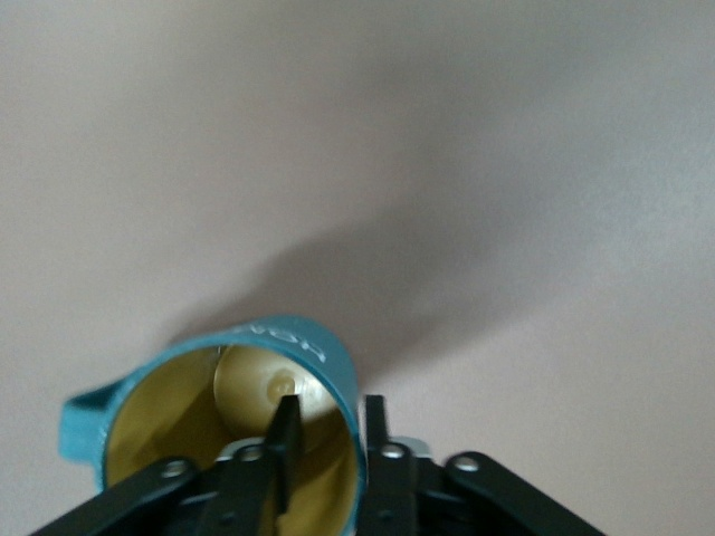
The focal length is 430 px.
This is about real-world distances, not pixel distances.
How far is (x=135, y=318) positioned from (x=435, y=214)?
159 mm

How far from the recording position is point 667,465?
21.8 centimetres

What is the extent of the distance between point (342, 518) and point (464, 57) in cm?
21.5

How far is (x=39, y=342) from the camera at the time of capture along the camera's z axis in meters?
0.213

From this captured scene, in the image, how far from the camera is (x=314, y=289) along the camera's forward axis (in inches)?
8.54

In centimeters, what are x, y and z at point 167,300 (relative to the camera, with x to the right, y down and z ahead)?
(-9.7, 1.6, 21.5)

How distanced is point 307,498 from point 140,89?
0.208 meters

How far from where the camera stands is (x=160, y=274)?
0.215m

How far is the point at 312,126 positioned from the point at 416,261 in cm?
8.6

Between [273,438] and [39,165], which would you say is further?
[39,165]

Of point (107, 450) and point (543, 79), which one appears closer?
point (107, 450)

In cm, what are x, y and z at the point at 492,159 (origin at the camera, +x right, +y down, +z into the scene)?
(6.7, -5.6, 22.0)

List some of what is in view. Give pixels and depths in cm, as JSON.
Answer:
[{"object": "cup", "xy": [230, 419], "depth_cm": 20.2}]

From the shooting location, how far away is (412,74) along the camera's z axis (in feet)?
0.722

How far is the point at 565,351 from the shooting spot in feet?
0.716

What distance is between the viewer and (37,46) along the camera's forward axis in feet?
0.712

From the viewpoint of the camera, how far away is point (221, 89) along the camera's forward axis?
8.59 inches
